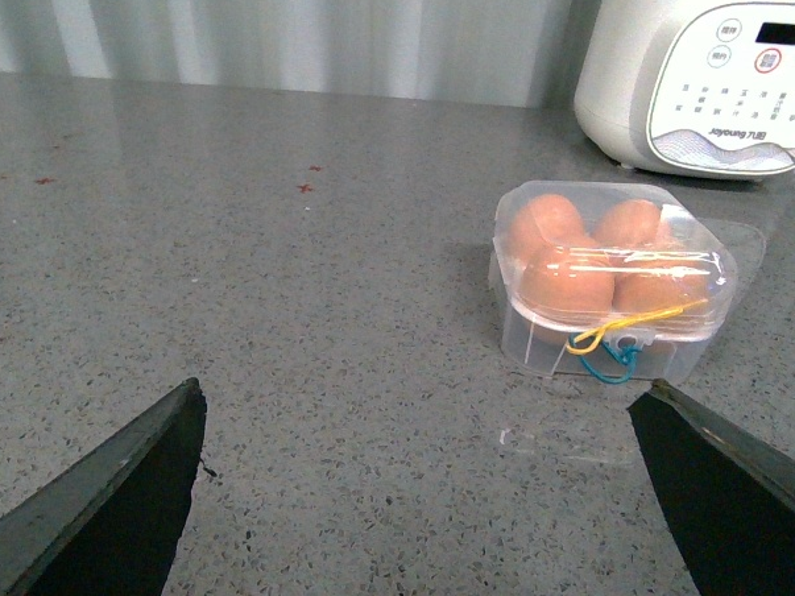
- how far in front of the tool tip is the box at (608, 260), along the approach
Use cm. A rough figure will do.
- 14 cm
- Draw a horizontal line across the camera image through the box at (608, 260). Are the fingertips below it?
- yes
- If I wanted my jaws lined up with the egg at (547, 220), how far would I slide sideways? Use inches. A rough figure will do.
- right: 3 in
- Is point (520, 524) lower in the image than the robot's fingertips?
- yes
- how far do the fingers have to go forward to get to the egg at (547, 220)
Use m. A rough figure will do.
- 0.18 m
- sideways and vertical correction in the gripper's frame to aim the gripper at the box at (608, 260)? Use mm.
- right: 100 mm, down: 41 mm
